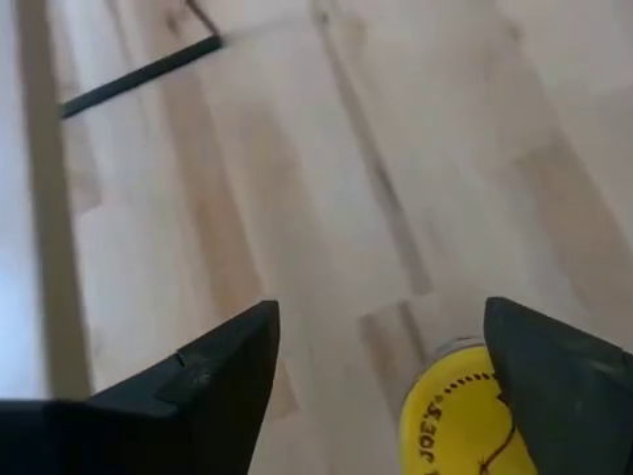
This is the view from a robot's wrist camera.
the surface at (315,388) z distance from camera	22 cm
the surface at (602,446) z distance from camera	6 cm
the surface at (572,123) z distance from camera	21 cm
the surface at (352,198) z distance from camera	23 cm
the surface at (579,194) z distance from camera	20 cm
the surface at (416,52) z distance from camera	24 cm
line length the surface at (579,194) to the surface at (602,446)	17 cm
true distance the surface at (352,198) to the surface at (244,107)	9 cm
